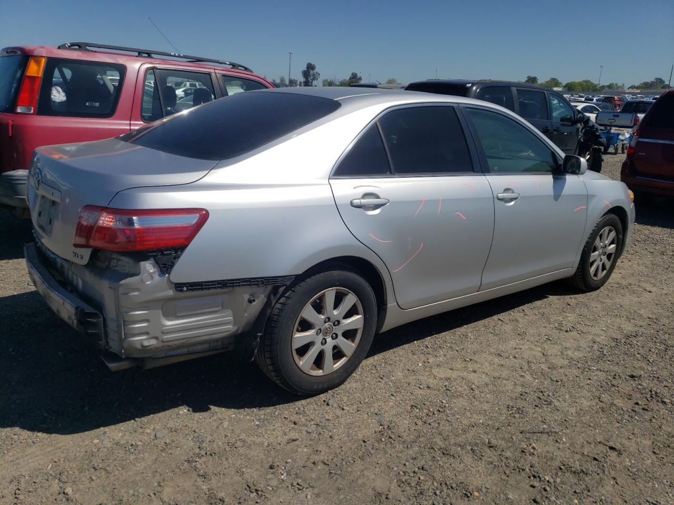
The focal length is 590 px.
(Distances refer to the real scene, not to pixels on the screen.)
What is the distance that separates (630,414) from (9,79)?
5661mm

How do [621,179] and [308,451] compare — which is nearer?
[308,451]

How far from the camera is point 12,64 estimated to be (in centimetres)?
540

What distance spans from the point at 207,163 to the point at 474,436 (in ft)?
6.37

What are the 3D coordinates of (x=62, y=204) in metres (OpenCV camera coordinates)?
(-1.32, -0.23, 2.84)

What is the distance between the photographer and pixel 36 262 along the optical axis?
3.31 meters

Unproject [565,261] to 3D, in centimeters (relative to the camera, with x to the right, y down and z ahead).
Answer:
(185, 7, 475)

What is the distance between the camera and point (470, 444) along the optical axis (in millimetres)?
2953

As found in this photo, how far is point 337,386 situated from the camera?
3.39 meters

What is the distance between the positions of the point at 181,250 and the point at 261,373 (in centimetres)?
122

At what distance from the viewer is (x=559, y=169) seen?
4.57 m

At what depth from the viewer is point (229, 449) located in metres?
2.81

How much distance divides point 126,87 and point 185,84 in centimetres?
83

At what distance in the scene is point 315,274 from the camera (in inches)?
120

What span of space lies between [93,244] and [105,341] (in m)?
0.45

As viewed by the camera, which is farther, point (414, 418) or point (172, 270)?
point (414, 418)

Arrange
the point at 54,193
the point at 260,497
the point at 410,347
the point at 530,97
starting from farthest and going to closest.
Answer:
1. the point at 530,97
2. the point at 410,347
3. the point at 54,193
4. the point at 260,497

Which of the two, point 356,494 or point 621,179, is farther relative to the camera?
point 621,179

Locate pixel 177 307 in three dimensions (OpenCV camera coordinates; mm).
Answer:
(-728, 251, 2684)

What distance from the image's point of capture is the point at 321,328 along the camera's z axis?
3168 millimetres

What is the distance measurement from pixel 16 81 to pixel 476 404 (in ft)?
15.6

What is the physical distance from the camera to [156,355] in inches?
108

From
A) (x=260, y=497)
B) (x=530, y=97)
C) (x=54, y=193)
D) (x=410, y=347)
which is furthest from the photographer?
(x=530, y=97)
